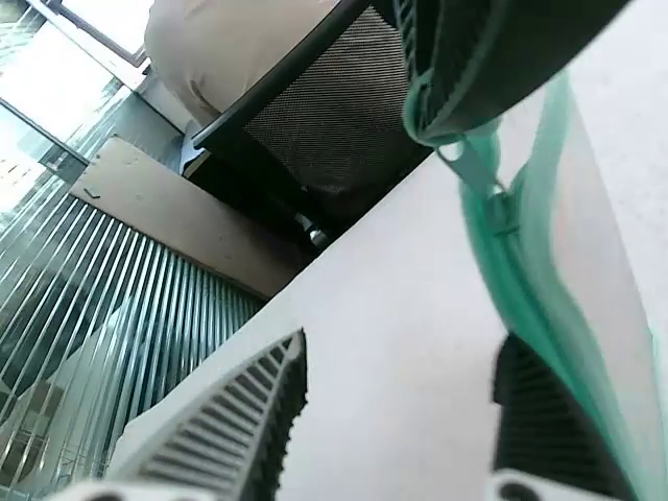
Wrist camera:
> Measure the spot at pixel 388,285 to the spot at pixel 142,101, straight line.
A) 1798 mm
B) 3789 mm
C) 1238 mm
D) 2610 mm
A
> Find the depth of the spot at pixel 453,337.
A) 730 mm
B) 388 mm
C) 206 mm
B
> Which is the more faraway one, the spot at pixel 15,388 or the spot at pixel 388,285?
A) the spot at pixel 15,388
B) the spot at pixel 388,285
A
